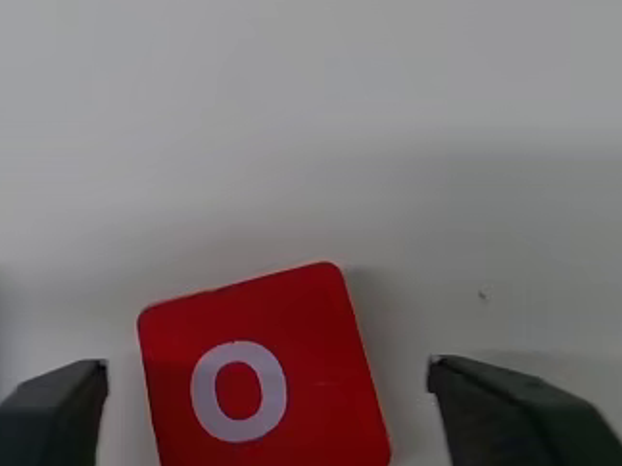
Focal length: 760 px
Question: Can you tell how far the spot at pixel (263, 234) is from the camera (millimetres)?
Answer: 129 millimetres

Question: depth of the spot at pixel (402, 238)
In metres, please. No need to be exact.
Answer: 0.13 metres

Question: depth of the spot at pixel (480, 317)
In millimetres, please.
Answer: 129 millimetres

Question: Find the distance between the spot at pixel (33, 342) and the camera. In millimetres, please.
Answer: 120 millimetres

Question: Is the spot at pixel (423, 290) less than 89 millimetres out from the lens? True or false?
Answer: false

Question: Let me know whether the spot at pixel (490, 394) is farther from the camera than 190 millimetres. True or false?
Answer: false

